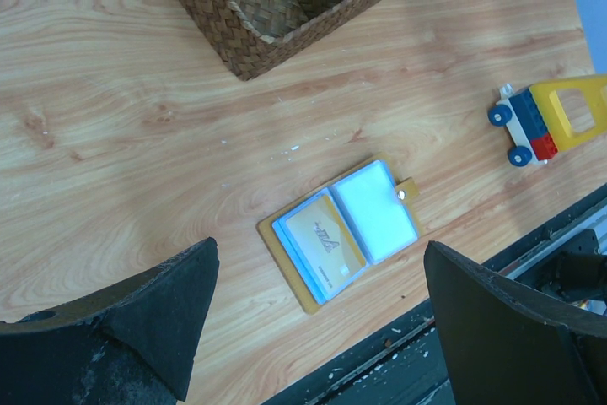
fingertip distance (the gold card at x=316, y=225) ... 208mm
